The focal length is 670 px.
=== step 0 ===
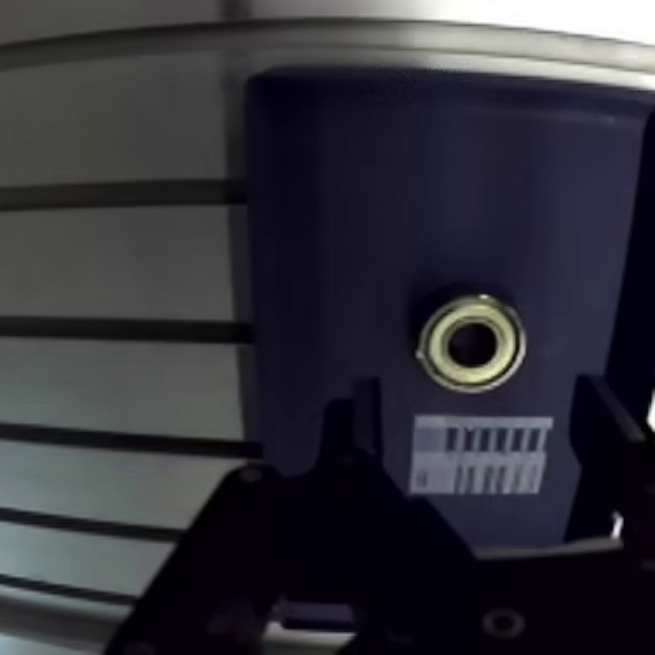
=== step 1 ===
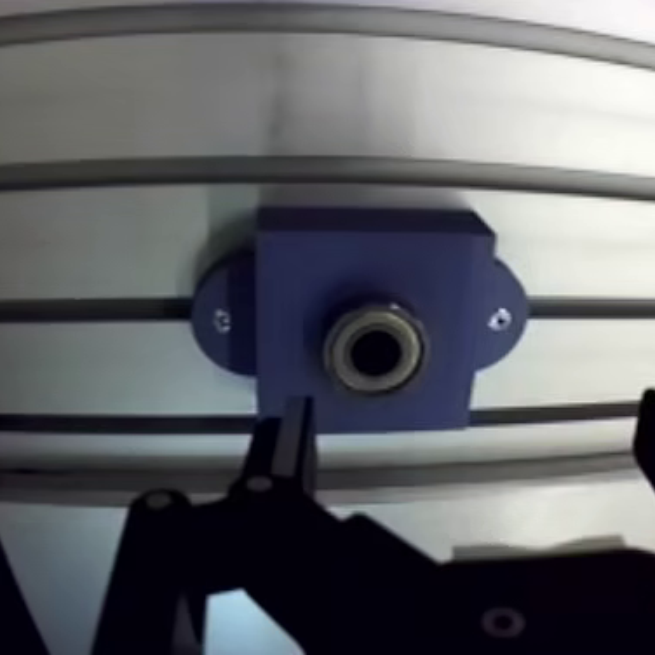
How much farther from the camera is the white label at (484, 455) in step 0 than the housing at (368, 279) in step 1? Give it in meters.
0.033

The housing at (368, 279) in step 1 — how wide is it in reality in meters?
0.076

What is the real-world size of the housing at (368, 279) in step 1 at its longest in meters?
0.119

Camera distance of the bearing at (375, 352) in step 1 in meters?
0.216

